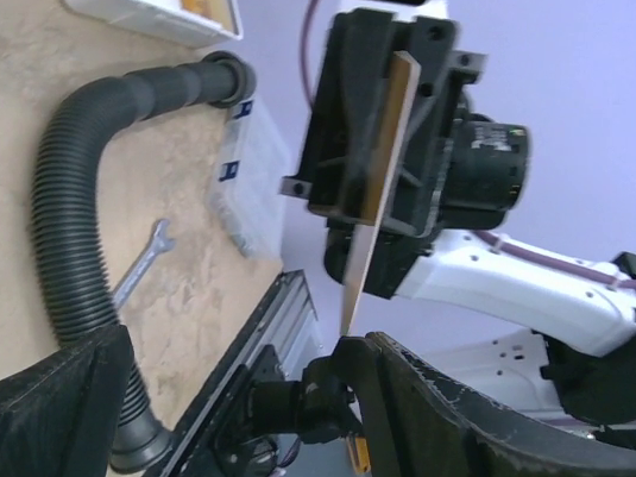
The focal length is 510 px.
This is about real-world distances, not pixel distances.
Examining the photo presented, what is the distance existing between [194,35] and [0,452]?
59.8 centimetres

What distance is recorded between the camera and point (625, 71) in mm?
656

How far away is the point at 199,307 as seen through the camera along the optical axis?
1.866 feet

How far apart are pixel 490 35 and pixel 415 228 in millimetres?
518

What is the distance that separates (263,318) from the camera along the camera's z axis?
723 mm

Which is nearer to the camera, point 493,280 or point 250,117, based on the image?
point 493,280

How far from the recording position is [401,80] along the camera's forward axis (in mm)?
213

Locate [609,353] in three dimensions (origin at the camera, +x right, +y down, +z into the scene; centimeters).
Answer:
(22.8, 9.1, 42.4)

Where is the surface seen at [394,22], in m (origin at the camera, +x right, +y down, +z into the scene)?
(0.034, -0.101, 0.246)

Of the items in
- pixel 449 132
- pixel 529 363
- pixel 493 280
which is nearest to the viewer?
pixel 449 132

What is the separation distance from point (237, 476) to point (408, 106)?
0.492m

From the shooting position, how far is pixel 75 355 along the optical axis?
10.7cm

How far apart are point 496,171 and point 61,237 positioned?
295 mm

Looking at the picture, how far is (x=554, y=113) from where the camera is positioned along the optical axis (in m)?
0.690

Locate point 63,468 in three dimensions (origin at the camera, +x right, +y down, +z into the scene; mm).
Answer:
(-50, 45, 94)

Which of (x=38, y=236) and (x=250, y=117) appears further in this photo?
(x=250, y=117)

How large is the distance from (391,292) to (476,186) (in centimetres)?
11.0

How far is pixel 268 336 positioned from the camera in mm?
722

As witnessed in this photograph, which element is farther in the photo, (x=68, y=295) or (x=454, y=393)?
(x=68, y=295)

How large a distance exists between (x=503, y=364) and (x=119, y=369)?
430 mm

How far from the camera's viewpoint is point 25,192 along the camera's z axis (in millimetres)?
363

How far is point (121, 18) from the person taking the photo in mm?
485

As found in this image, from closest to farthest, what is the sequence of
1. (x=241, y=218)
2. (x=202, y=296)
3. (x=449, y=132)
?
(x=449, y=132)
(x=202, y=296)
(x=241, y=218)
